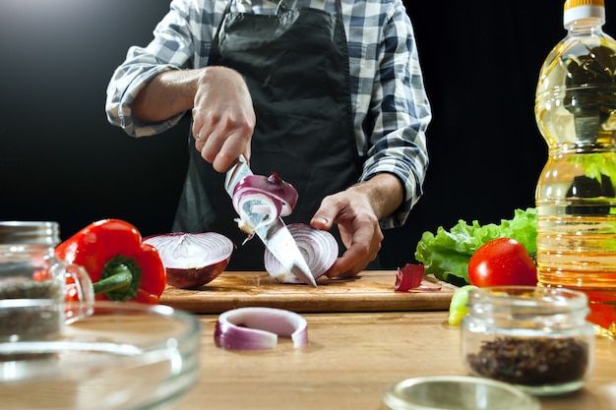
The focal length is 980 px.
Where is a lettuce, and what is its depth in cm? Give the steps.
Location: (468, 240)
Edge pixels: (419, 262), (536, 221)
Size in pixels = √((536 - 419)² + (262 - 221)²) = 124 px
Actual size ≈ 13.5 cm
Depth = focal length × actual size / size in pixels = 980 × 13.5 / 124 = 106.7 cm
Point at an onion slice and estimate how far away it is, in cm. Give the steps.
Location: (259, 328)
Edge pixels: (214, 331), (307, 326)
Size in pixels = √((307 - 214)² + (331 - 326)²) = 93 px
Actual size ≈ 7.0 cm
Depth = focal length × actual size / size in pixels = 980 × 7.0 / 93 = 73.8 cm
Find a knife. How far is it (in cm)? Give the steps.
Location: (272, 230)
Edge pixels: (231, 167), (313, 286)
Size in pixels = √((313 - 231)² + (286 - 167)²) = 145 px
Actual size ≈ 15.0 cm
Depth = focal length × actual size / size in pixels = 980 × 15.0 / 145 = 101.4 cm
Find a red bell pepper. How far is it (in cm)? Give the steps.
Location: (116, 262)
Edge pixels: (72, 236), (163, 289)
Size in pixels = √((163 - 72)² + (289 - 236)²) = 105 px
Actual size ≈ 9.3 cm
Depth = focal length × actual size / size in pixels = 980 × 9.3 / 105 = 86.8 cm
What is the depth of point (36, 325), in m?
0.622
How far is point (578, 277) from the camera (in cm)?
80.0
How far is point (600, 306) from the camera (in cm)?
76.1
